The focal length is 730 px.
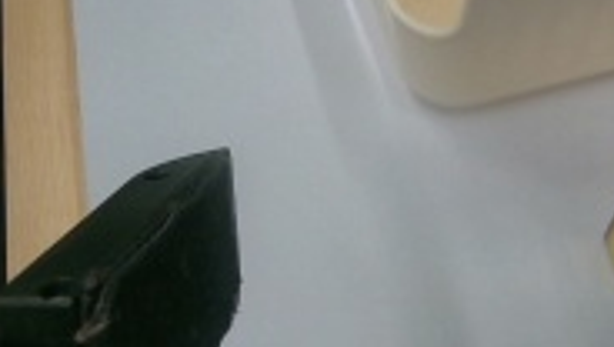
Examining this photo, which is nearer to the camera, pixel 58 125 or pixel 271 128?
pixel 271 128

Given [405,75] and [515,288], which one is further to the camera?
[405,75]

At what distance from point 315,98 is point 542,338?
4.90 inches

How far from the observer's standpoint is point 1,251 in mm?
302

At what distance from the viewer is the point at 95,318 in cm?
6.6

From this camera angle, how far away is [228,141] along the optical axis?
279 millimetres

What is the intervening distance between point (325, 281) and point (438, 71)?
0.265 ft

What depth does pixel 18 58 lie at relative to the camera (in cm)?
33.0

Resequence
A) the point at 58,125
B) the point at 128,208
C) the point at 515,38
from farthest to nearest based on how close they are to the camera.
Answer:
the point at 58,125, the point at 515,38, the point at 128,208

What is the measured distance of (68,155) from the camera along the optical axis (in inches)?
11.62

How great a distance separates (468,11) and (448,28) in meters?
0.012

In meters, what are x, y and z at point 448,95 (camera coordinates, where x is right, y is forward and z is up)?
(0.052, 0.258, 0.028)

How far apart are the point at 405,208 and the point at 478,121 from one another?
0.046 metres

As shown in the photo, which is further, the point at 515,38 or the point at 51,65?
the point at 51,65

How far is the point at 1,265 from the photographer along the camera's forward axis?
29.9cm

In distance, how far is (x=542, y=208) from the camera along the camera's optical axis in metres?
0.249

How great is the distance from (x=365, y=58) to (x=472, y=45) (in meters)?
0.070

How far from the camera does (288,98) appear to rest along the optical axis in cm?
28.7

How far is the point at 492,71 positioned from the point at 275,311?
0.358ft

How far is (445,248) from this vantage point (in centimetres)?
24.6

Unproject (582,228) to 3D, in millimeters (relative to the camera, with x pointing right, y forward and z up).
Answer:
(97, 243, -20)

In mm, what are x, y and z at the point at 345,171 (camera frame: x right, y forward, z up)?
(15, 267, 1)

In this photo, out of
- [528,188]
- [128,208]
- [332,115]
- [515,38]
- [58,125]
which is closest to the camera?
[128,208]
